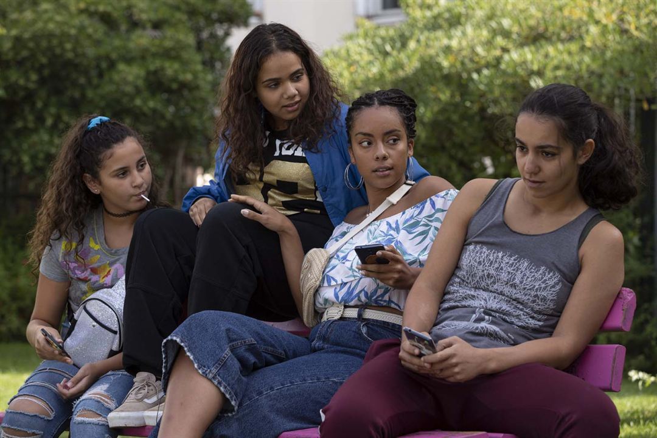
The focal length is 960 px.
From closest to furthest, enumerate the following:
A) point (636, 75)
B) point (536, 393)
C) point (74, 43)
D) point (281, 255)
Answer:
1. point (536, 393)
2. point (281, 255)
3. point (636, 75)
4. point (74, 43)

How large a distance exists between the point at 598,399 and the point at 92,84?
7.84 meters

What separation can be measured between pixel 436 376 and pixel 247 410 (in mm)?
627

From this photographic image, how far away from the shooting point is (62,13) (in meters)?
9.33

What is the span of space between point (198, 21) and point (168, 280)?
811 cm

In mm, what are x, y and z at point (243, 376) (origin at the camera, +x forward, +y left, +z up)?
(3117, 276, -512)

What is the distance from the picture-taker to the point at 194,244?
146 inches

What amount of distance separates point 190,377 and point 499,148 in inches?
194

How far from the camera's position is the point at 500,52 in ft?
24.3

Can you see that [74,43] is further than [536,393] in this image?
Yes

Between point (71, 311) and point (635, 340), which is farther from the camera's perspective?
point (635, 340)

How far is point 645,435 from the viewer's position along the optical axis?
485cm

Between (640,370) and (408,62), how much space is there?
2.96 meters

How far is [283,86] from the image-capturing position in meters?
3.88

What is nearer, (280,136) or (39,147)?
(280,136)

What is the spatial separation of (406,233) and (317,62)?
97cm

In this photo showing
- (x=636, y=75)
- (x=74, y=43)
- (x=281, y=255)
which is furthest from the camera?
(x=74, y=43)

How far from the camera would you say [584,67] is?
663cm

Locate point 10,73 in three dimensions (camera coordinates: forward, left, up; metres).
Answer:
(9.12, 3.03, 1.39)

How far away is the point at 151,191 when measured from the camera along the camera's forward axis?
4.19 metres

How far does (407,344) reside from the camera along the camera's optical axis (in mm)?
2865

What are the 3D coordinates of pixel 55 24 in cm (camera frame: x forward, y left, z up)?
(909, 259, 184)

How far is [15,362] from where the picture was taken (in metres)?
8.16
